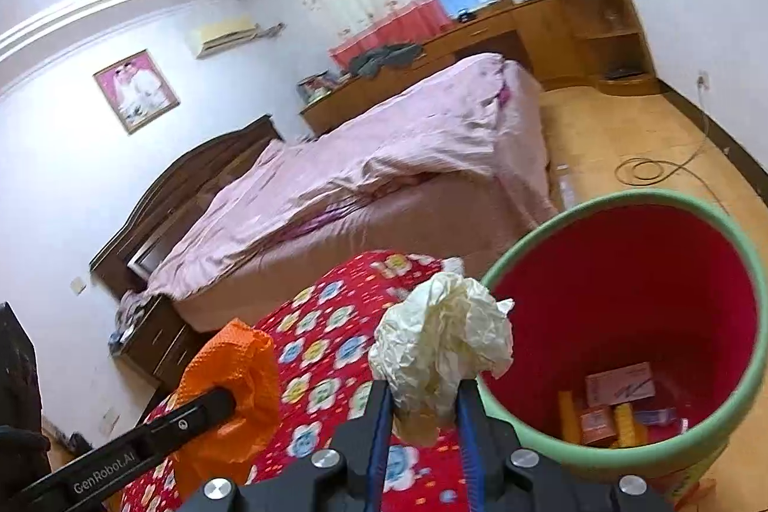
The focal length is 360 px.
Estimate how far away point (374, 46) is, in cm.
288.7
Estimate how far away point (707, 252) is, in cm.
23.2
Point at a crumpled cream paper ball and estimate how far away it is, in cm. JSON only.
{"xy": [444, 344], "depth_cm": 11.7}
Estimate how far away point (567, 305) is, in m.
0.359
